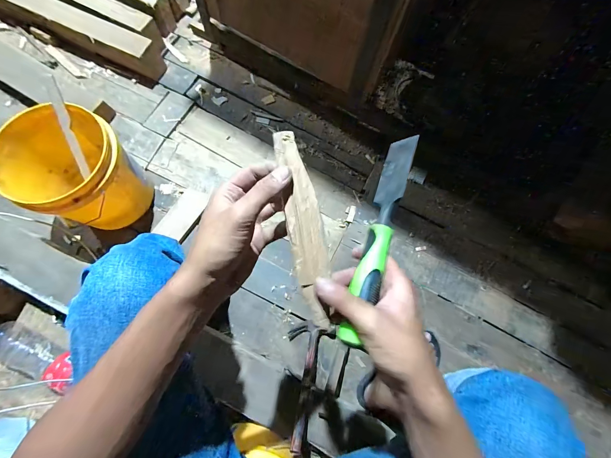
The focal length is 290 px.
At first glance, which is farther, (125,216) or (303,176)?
(125,216)

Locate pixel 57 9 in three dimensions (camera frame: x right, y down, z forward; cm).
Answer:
(-81.4, -72.1, 94.7)

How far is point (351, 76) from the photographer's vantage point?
3.103 ft

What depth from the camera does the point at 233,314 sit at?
2.683 feet

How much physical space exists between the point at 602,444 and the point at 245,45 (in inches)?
60.42

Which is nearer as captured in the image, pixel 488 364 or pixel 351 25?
pixel 488 364

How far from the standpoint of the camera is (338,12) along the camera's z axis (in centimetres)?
86.0

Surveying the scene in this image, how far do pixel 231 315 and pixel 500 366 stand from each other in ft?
2.470

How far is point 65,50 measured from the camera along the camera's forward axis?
3.320 ft

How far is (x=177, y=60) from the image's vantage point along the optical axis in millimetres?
1005

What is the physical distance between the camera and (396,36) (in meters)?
0.860

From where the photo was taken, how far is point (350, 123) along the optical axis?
99.8 cm

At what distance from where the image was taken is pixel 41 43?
1016 millimetres

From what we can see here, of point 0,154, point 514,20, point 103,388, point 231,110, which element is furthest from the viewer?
point 231,110

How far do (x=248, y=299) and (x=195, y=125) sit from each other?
0.609 meters

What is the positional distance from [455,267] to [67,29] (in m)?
1.480

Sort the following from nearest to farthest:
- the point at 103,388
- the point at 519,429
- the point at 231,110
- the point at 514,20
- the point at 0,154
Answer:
the point at 103,388
the point at 519,429
the point at 0,154
the point at 514,20
the point at 231,110

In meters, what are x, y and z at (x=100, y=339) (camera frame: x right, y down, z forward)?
(-0.220, 0.119, 0.309)

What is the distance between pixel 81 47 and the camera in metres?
0.993

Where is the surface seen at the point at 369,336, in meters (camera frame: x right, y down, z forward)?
(0.058, 0.097, 0.260)

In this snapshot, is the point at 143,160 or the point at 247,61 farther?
the point at 247,61

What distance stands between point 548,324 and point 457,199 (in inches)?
16.41

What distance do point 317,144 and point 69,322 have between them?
0.835m
